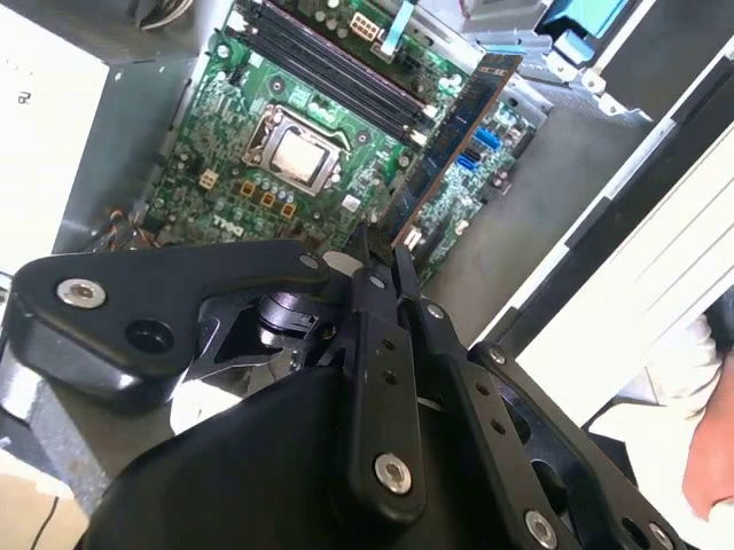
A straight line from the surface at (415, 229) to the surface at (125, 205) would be 9.2 inches long.
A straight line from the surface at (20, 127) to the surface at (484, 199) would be 12.4 inches long.
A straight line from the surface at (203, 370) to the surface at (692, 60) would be 10.1 inches long.
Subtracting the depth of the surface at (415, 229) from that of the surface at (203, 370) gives -11.9 inches.
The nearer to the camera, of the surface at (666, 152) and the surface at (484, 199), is the surface at (666, 152).
